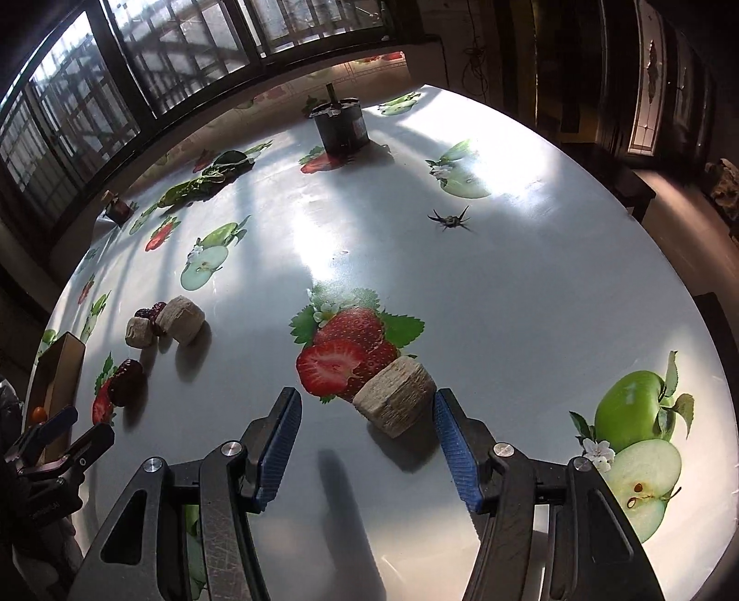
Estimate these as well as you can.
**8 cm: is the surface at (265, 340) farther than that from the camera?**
yes

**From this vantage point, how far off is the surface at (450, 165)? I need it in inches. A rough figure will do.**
Approximately 9 in.

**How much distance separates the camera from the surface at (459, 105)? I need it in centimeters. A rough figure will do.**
Maybe 26 cm.

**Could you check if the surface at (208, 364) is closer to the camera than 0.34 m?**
yes

